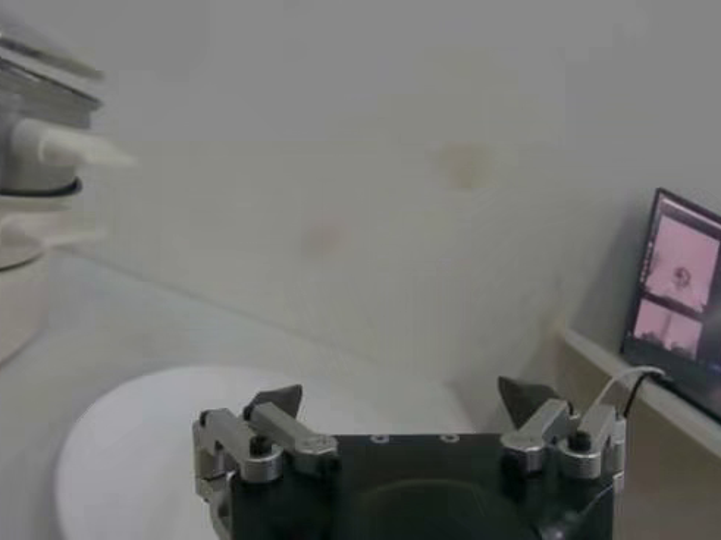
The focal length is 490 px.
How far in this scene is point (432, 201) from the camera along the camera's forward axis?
28.08 inches

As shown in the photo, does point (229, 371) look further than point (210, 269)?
No

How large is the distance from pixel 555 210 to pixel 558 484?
65.8 cm

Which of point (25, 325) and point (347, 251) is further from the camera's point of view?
point (347, 251)

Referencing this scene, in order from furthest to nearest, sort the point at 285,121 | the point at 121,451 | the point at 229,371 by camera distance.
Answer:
the point at 285,121 > the point at 229,371 > the point at 121,451

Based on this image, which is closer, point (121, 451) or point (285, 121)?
point (121, 451)

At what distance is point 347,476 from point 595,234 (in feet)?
2.351

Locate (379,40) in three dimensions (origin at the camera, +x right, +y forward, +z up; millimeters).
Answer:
(27, 675, 319)

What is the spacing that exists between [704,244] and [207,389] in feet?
2.395

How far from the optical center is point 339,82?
2.232 ft

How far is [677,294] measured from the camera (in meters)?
0.688

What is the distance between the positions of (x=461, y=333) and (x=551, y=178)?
274 mm

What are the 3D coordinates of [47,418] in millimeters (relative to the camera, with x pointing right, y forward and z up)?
(-227, 356, -108)

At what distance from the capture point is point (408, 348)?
74.7 centimetres

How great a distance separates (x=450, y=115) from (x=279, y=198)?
272 mm

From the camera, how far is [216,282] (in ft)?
2.305

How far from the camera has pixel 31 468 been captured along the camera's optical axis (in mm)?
308

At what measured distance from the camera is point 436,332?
747mm

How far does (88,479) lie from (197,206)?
17.91 inches

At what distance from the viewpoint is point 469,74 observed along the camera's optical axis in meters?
0.689

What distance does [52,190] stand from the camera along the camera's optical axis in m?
0.354

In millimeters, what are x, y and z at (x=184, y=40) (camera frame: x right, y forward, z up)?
(-238, 666, 310)

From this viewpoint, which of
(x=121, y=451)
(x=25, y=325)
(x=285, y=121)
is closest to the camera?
(x=121, y=451)
